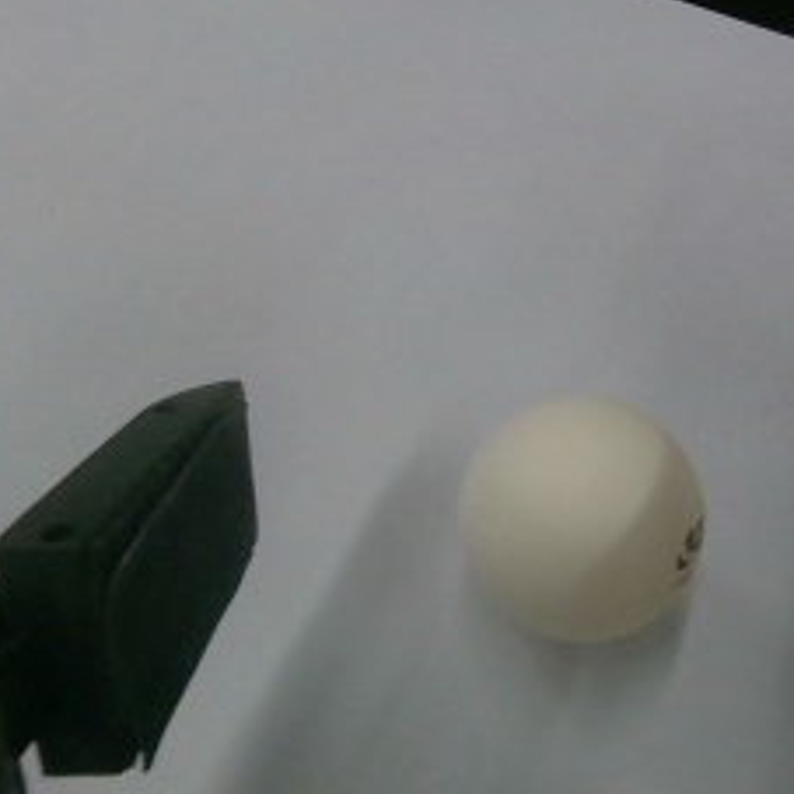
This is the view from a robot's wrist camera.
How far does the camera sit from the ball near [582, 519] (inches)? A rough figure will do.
4 inches
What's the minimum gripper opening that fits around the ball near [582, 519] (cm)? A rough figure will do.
4 centimetres
